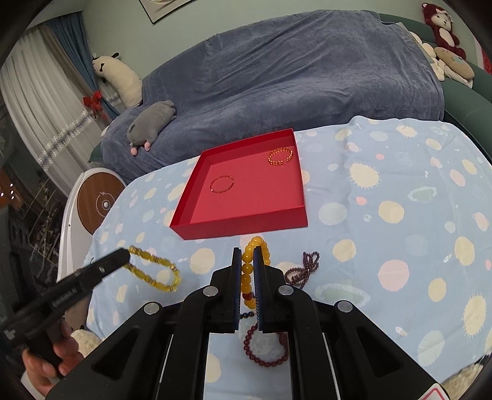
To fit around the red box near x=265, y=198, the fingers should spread 24.9 cm.
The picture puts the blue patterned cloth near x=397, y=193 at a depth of 25.5 cm.
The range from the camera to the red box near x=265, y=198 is 36.3 cm.
